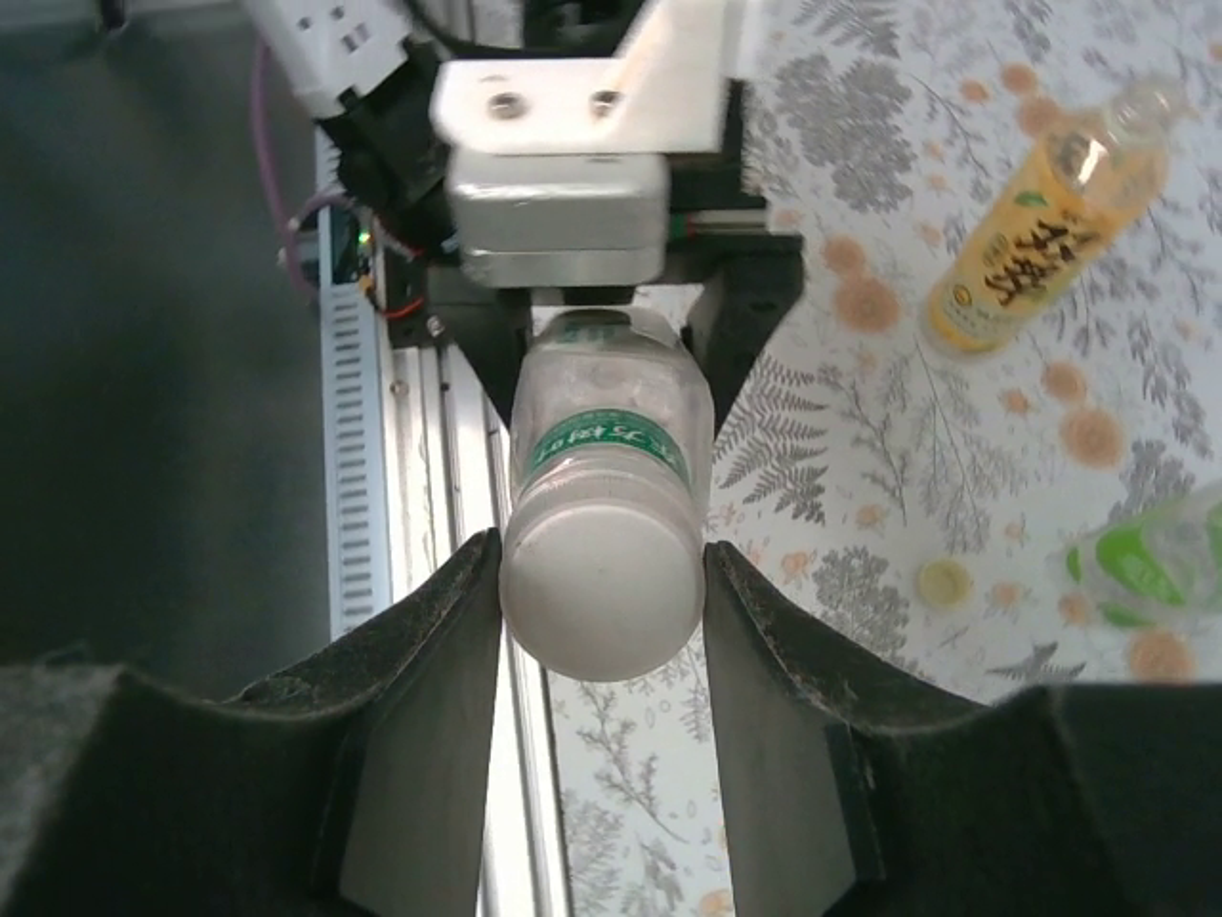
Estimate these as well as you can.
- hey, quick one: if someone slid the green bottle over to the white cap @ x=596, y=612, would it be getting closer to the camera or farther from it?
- closer
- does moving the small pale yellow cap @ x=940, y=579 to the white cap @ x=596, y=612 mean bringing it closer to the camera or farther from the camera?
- closer
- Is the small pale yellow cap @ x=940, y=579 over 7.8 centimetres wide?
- no
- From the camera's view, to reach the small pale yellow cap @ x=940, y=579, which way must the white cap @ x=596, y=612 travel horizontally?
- right
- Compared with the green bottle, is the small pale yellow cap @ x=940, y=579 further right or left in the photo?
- left
